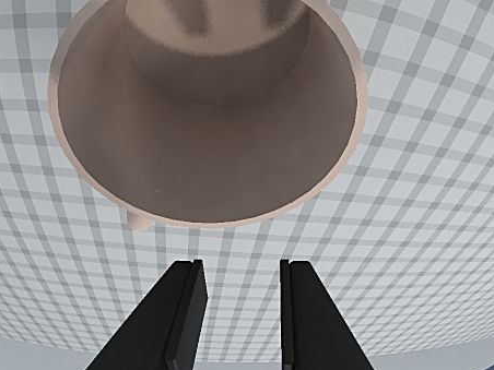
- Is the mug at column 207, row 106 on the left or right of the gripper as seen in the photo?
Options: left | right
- left
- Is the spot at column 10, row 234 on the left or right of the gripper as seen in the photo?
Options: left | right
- left
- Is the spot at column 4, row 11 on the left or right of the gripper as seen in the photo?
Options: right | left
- left
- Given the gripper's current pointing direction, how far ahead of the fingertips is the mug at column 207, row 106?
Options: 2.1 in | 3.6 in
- 3.6 in
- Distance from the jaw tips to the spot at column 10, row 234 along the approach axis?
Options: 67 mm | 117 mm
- 117 mm
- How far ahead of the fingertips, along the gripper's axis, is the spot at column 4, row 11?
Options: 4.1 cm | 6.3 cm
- 6.3 cm
